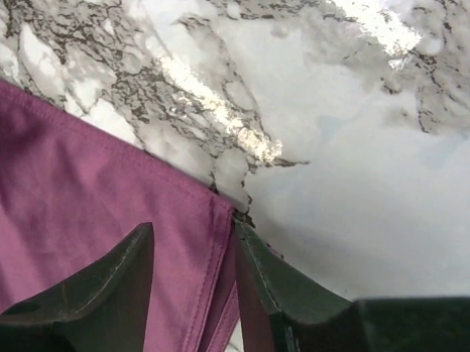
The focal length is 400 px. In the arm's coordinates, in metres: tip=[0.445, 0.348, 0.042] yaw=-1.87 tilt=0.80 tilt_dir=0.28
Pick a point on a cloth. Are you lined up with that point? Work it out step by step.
Cloth: at (32, 196)
Going straight down, the gripper lands at: (216, 218)
Offset right in the picture: about -0.121 m
Offset up in the picture: about -0.006 m (measured in the arm's xy plane; from this camera angle, the point appears above the landing spot)
Picture right, in the arm's axes = (cos(yaw), sin(yaw)) = (cos(-1.87), sin(-1.87)) = (-0.295, -0.956)
Picture up, in the arm's axes = (-sin(yaw), cos(yaw)) = (0.956, -0.295)
Move = offset right * picture right + offset up * picture up = -0.121 * (-0.295, -0.956) + (-0.006) * (0.956, -0.295) = (0.030, 0.117) m
Target = tip + move = (0.445, 0.348) + (0.030, 0.117) = (0.475, 0.465) m
Length of the move = sqrt(0.030^2 + 0.117^2) = 0.121 m
Lined up (within 0.02 m)? 0.121 >= 0.02, so no
